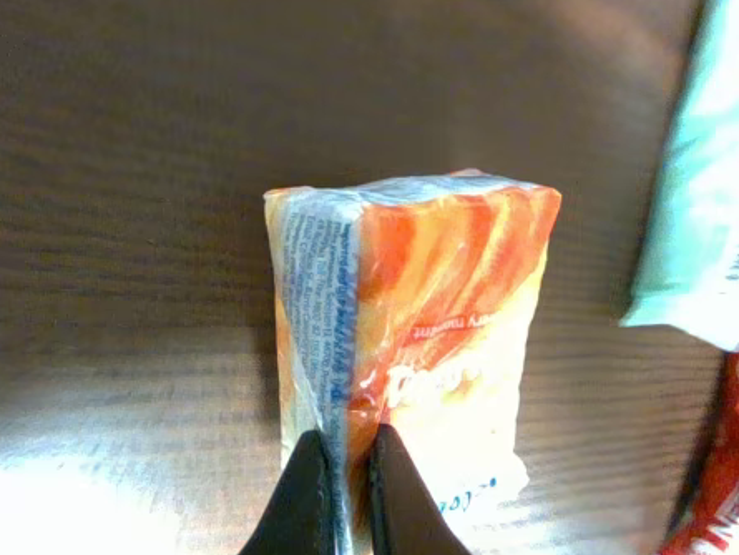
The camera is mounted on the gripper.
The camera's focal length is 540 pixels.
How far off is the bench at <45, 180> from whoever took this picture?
3.7in

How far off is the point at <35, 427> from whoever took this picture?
3.9in

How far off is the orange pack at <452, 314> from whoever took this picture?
4.0in

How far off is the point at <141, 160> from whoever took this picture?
4.0in

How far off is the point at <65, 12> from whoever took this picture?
3.6in

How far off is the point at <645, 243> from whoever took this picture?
7.7in

